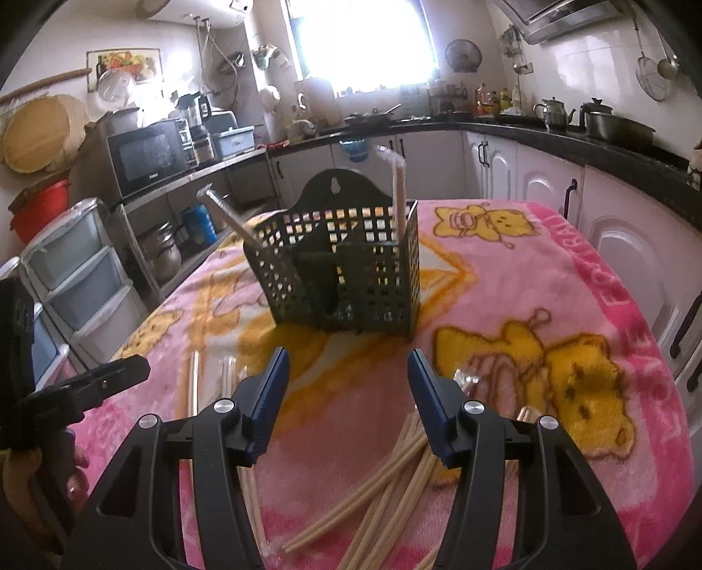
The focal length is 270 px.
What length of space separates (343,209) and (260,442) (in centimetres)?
25.7

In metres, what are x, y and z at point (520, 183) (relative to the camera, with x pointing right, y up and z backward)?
(0.565, 0.345, -0.706)

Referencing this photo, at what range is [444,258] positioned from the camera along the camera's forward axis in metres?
0.381

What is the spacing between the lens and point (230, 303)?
39.7cm

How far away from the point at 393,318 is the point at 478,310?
10.3 cm

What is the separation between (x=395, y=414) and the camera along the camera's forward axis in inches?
7.92

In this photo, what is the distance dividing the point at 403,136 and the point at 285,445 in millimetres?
1650

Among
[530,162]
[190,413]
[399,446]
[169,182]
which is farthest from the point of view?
[169,182]

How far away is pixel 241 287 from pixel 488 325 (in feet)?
1.221

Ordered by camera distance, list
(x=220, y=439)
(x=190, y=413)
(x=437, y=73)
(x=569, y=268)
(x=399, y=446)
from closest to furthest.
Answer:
(x=220, y=439) → (x=399, y=446) → (x=190, y=413) → (x=569, y=268) → (x=437, y=73)

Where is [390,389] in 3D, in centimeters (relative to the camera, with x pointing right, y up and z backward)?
(3.7, -8.9, -22.3)

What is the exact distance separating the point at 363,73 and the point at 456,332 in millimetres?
2292

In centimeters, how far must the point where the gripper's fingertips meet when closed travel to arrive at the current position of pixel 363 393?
11.3

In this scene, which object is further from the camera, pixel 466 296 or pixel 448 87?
pixel 448 87

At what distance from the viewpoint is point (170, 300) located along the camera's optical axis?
456mm

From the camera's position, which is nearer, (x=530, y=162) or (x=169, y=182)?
(x=530, y=162)

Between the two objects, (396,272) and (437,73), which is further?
(437,73)

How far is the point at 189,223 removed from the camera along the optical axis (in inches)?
41.53

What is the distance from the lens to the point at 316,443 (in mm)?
191

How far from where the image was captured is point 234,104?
1.568m

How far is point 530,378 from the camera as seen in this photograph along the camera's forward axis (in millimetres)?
190

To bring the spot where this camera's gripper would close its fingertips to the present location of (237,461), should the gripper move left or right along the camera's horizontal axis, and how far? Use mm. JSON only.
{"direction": "left", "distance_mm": 34}

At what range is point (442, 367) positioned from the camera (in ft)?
0.752

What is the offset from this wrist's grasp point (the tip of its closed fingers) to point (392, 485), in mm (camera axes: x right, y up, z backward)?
(29, -102, -22)

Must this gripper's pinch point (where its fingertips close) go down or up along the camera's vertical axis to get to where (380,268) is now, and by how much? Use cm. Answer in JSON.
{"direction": "up", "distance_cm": 5.3}

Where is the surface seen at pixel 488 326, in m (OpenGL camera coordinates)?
(0.146, -0.040, -0.254)

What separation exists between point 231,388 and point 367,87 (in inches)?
90.75
